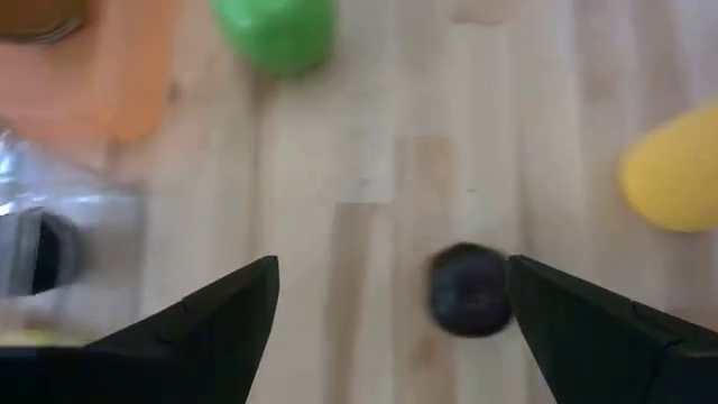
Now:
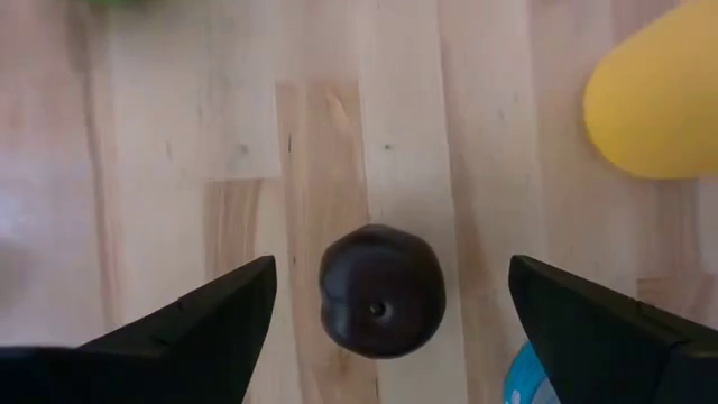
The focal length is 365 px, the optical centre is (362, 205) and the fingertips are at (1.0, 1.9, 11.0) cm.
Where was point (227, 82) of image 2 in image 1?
[358, 132]
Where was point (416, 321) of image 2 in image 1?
[496, 313]
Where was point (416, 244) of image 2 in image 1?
[497, 257]
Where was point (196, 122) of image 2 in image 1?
[334, 159]
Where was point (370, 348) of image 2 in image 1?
[465, 326]
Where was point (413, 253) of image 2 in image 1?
[496, 262]
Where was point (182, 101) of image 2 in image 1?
[325, 143]
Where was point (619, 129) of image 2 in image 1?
[651, 191]
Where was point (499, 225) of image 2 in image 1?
[555, 255]
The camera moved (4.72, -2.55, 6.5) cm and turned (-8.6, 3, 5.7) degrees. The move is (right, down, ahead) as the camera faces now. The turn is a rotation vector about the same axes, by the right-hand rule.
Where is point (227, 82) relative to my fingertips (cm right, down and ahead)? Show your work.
Same point in image 1: (358, 132)
Lens distortion: small
Without the rotation = (358, 132) rotated by (8.6, -3, -5.7) degrees = (328, 74)
Parallax in x = 328 - 227 = 101 px
Pixels from centre = 328 - 362 = -34 px
Depth = (focal length * move right - pixels from centre * move ahead) / parallax = (365 * 4.72 - (-34) * 6.5) / 101 = (1722.8 - (-221)) / 101 = 1943.8 / 101 = 19.2 cm
Right of the camera = (x - centre x) * depth / focal length = (227 - 362) * 19.2 / 365 = -7.1 cm
Down from the camera = (y - centre y) * depth / focal length = (82 - 205) * 19.2 / 365 = -6.5 cm
Offset = (right, down, depth) - fingertips = (-7.1, -6.5, 19.2) - (1.0, 1.9, 11.0) = (-8.1, -8.4, 8.2) cm
Between the fingers? no
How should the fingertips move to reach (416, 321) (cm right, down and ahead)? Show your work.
Same point in image 1: (496, 313)
Lens distortion: small
Without the rotation = (496, 313) rotated by (8.6, -3, -5.7) degrees = (478, 242)
Parallax in y = 242 - 321 = -79 px
Pixels from centre = 242 - 205 = 37 px
Depth = (focal length * move down - pixels from centre * move ahead) / parallax = (365 * (-2.55) - 37 * 6.5) / (-79) = (-930.75 - 240.5) / (-79) = -1171.25 / (-79) = 14.8 cm
Right of the camera = (x - centre x) * depth / focal length = (416 - 362) * 14.8 / 365 = 2.2 cm
Down from the camera = (y - centre y) * depth / focal length = (321 - 205) * 14.8 / 365 = 4.7 cm
Offset = (right, down, depth) - fingertips = (2.2, 4.7, 14.8) - (1.0, 1.9, 11.0) = (1.2, 2.8, 3.8) cm
Between the fingers? no
